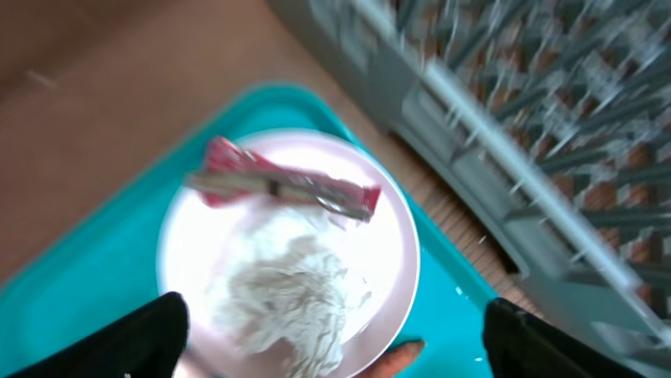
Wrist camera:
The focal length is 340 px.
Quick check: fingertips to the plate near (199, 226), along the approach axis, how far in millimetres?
151
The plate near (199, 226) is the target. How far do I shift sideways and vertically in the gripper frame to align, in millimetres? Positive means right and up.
[-104, -67]
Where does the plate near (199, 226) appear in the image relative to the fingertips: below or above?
above
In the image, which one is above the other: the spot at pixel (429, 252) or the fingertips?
the spot at pixel (429, 252)
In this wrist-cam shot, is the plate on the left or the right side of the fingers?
left
